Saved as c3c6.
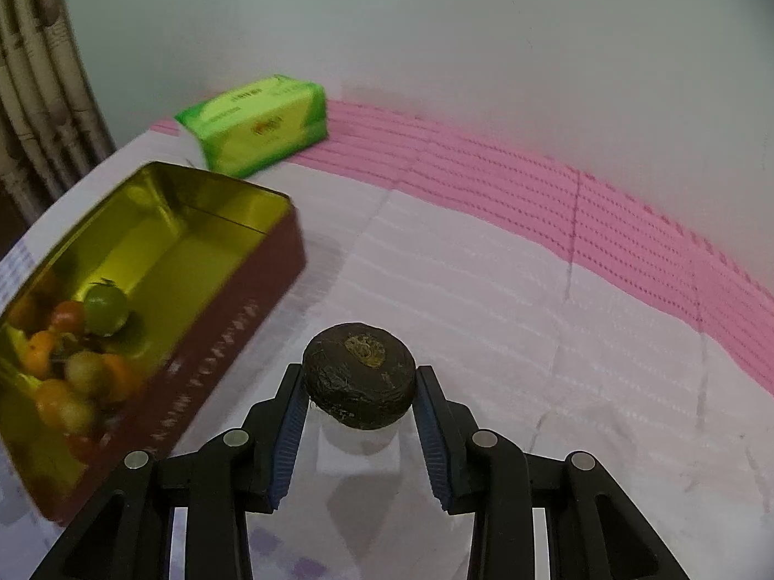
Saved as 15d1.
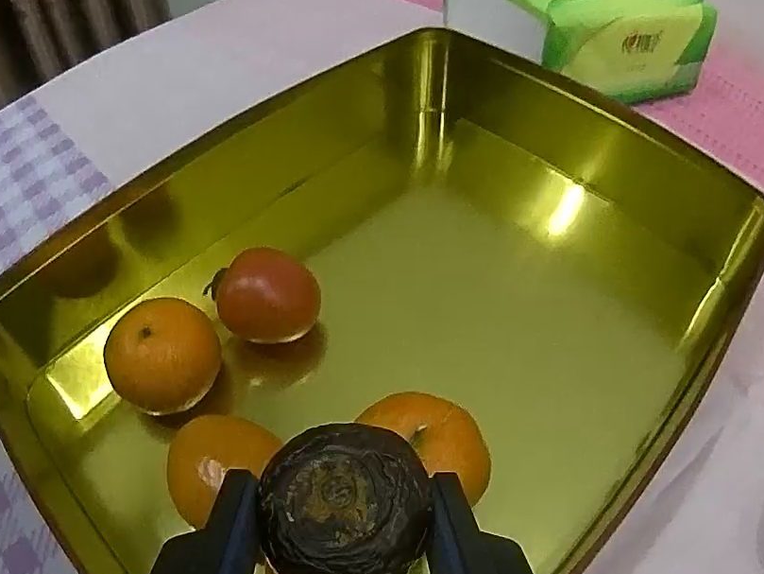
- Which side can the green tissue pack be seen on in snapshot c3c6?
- Left.
